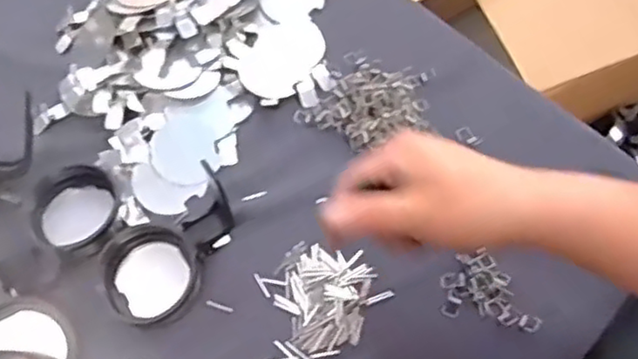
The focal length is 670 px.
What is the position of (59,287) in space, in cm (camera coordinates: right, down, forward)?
(-17.6, 7.3, 45.3)

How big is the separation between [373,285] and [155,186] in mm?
180

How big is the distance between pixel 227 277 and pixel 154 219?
0.073m

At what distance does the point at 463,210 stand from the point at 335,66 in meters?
0.247

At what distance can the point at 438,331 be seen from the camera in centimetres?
45.0

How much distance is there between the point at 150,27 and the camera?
21.48 inches

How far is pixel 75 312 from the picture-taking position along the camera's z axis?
451mm

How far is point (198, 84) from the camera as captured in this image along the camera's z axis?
0.547 meters

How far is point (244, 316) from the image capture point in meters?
0.463

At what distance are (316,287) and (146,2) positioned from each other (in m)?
0.282

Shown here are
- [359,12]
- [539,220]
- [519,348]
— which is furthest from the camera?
[359,12]

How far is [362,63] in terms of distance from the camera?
22.07 inches

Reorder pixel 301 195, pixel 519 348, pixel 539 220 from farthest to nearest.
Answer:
pixel 301 195, pixel 519 348, pixel 539 220

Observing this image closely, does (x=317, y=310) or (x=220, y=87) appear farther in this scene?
(x=220, y=87)

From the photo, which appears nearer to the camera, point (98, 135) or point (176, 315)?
point (176, 315)

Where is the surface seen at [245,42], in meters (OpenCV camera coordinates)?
(-0.063, -0.117, 0.568)

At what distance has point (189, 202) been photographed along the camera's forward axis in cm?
50.7

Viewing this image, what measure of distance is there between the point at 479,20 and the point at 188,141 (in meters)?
0.366

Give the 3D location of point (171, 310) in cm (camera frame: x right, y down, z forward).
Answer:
(-10.3, 9.1, 46.4)

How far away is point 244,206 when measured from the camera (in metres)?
0.498

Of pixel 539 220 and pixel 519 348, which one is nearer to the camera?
pixel 539 220

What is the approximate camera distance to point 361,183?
1.223 ft

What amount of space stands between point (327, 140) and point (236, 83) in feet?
0.302
